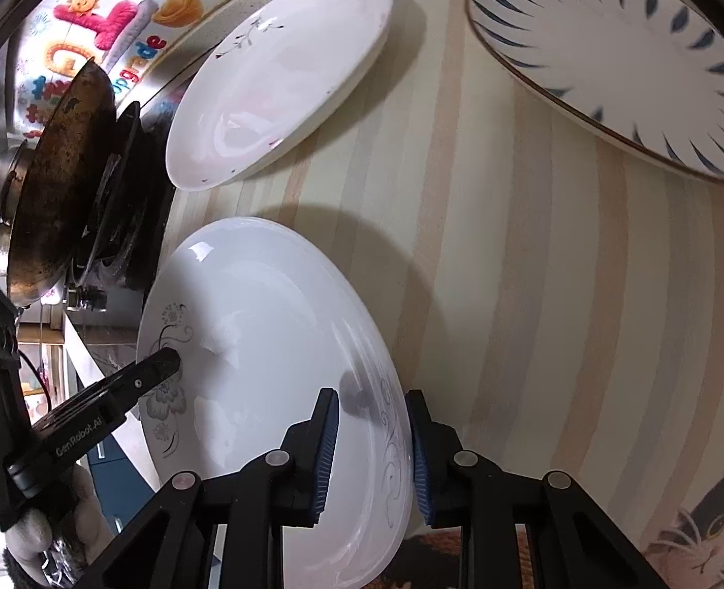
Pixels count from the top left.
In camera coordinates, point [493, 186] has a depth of 0.11 m.
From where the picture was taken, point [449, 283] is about 0.11 m away.
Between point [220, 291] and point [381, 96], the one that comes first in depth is point [381, 96].
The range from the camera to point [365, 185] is 0.13 m.
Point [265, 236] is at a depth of 0.13 m.
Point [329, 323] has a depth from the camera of 0.12 m.
